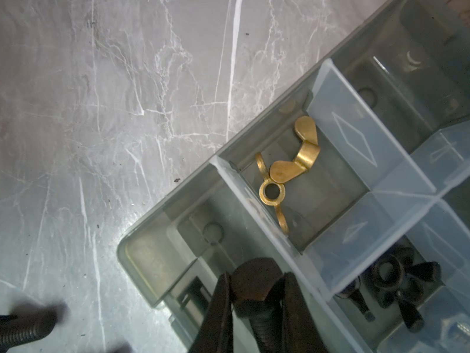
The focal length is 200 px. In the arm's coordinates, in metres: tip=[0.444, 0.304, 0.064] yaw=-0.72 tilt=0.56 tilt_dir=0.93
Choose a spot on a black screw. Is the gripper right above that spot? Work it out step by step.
Black screw: at (256, 295)
Where the gripper would land: (256, 284)
Error right in the image ≈ 0.000 m
Error up in the image ≈ 0.003 m
Image right, in the arm's axes = (cos(yaw), sin(yaw)) = (cos(-0.72), sin(-0.72)) = (0.752, -0.659)
Image up, in the arm's axes = (-sin(yaw), cos(yaw)) = (0.659, 0.752)
Move = error right × image right + error up × image up = 0.000 × (0.752, -0.659) + 0.003 × (0.659, 0.752) = (0.002, 0.002) m
New position = tip + move = (0.444, 0.304) + (0.002, 0.002) = (0.446, 0.306) m
Distance to move = √(0.002² + 0.002²) = 0.003 m
Lined up (within 0.02 m)? 0.003 < 0.02, so yes
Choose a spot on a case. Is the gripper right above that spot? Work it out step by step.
Case: at (141, 275)
Where the gripper would land: (256, 284)
Error right in the image ≈ -0.055 m
Error up in the image ≈ 0.004 m
Image right, in the arm's axes = (cos(yaw), sin(yaw)) = (cos(-0.72), sin(-0.72)) = (0.752, -0.659)
Image up, in the arm's axes = (-sin(yaw), cos(yaw)) = (0.659, 0.752)
Move = error right × image right + error up × image up = -0.055 × (0.752, -0.659) + 0.004 × (0.659, 0.752) = (-0.039, 0.039) m
New position = tip + move = (0.444, 0.304) + (-0.039, 0.039) = (0.405, 0.343) m
Distance to move = √((-0.039)² + 0.039²) = 0.055 m
Lined up (within 0.02 m)? 0.055 ≥ 0.02, so no
